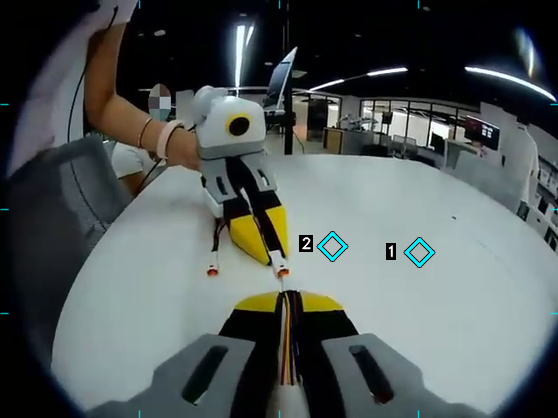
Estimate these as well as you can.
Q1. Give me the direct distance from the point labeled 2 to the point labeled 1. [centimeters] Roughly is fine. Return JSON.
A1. {"estimate_cm": 11}

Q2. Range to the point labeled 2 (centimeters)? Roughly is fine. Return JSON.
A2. {"estimate_cm": 19}

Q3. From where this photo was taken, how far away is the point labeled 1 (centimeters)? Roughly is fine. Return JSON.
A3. {"estimate_cm": 17}

